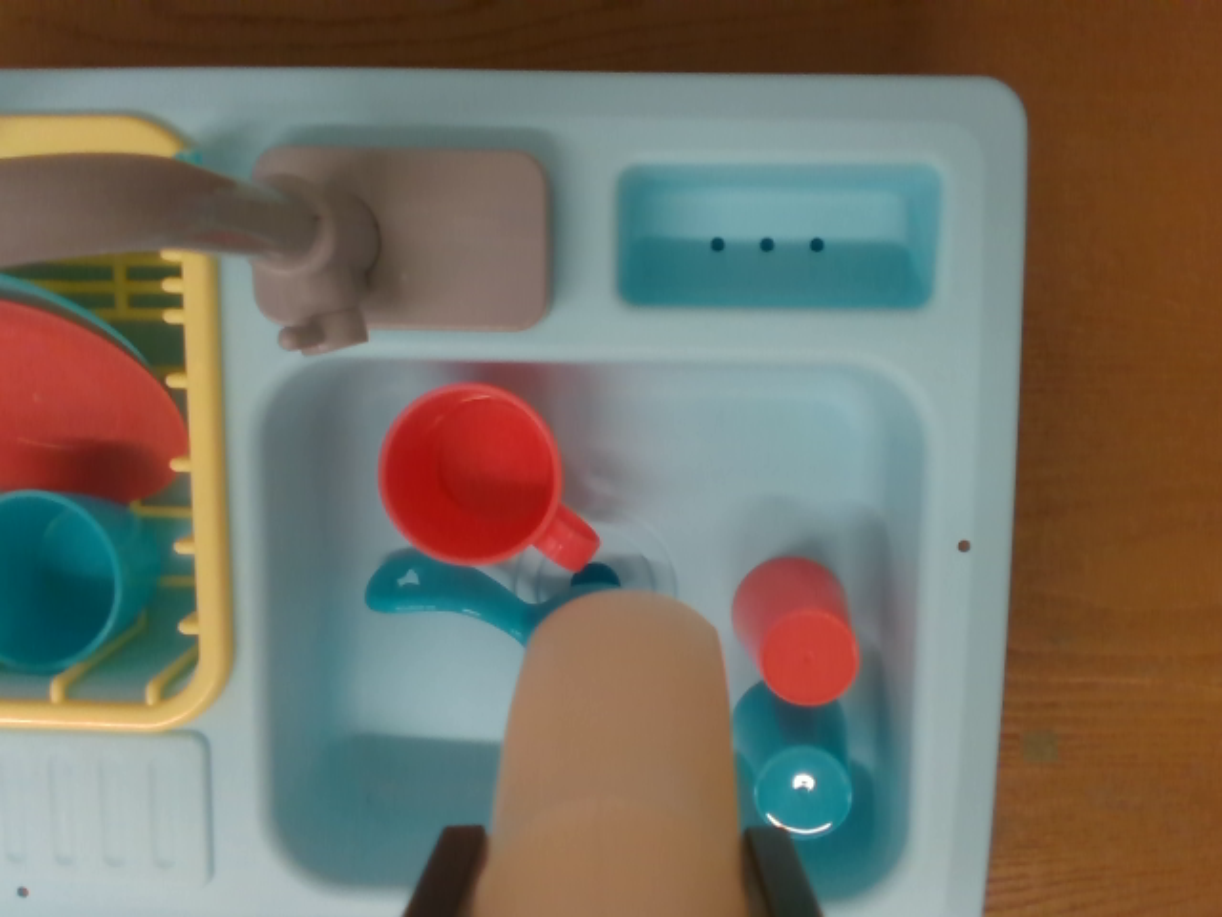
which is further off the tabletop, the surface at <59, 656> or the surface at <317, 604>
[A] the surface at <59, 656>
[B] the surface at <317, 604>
A
